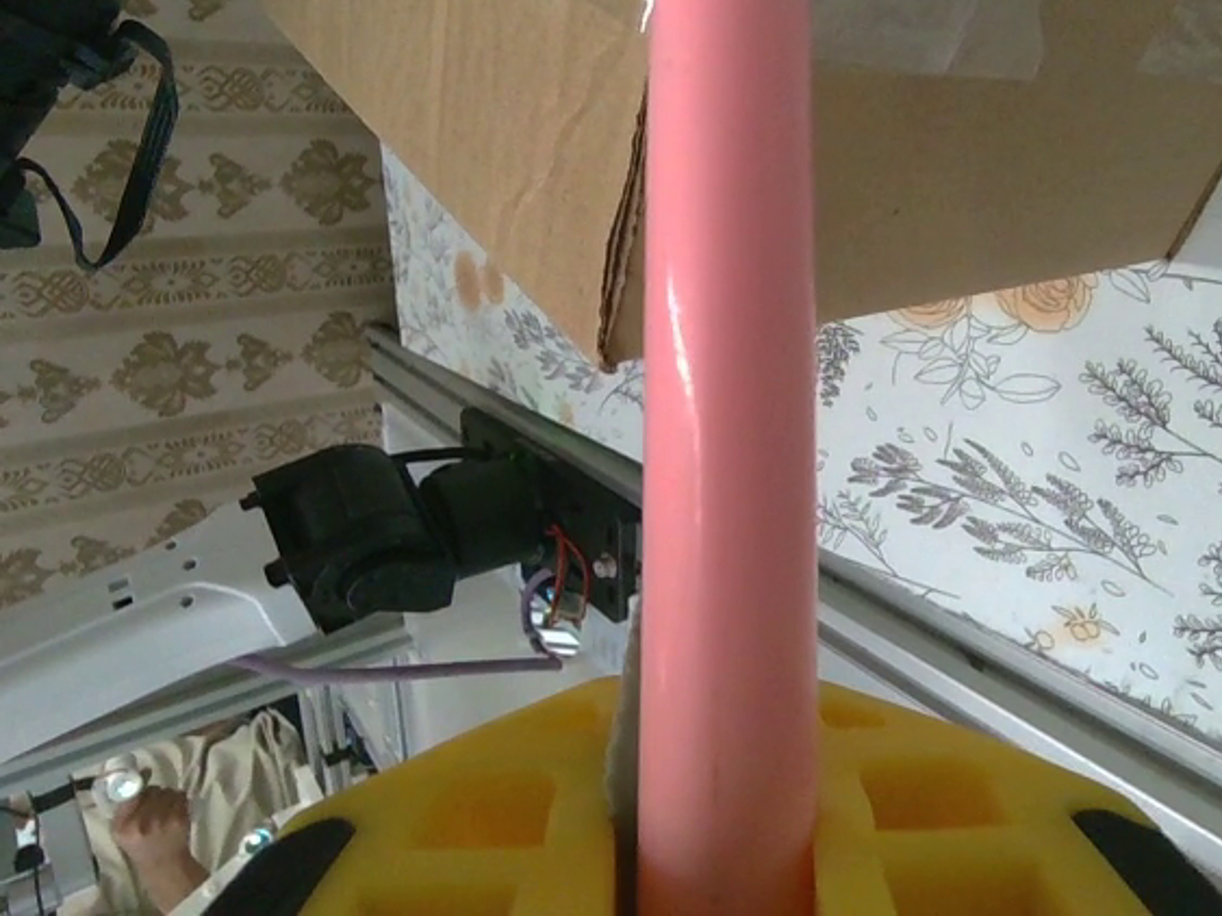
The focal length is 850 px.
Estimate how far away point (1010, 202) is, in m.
0.146
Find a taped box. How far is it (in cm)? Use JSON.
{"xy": [1049, 48], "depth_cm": 12.9}
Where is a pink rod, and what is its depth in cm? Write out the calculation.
Pixel: (730, 726)
Edges: (647, 395), (812, 395)
Apparent size = 812 - 647 = 165 px
Actual size ≈ 1.3 cm
Distance = focal length · actual size / apparent size = 850 · 1.3 / 165 = 6.7 cm
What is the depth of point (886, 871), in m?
0.058
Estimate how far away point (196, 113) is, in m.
0.626
